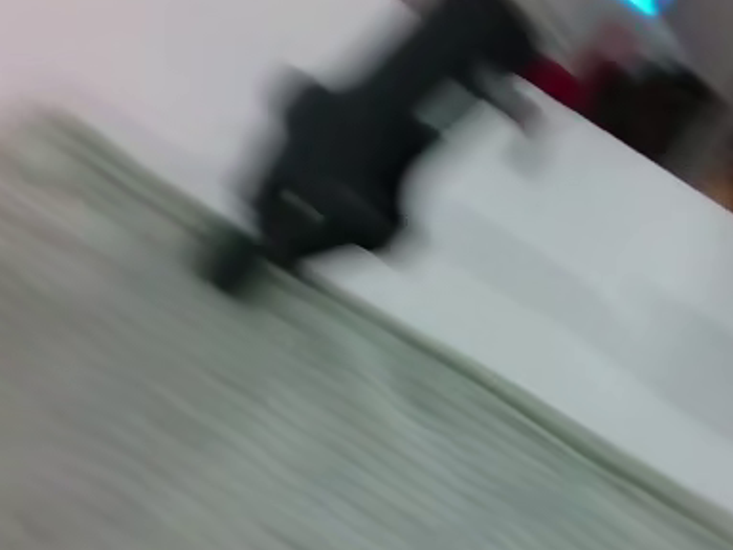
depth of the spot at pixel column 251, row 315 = 42.0 cm
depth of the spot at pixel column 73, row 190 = 42.5 cm
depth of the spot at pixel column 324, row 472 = 37.1 cm
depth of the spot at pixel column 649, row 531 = 44.1 cm
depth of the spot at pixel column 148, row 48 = 55.1 cm
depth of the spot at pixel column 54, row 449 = 32.2 cm
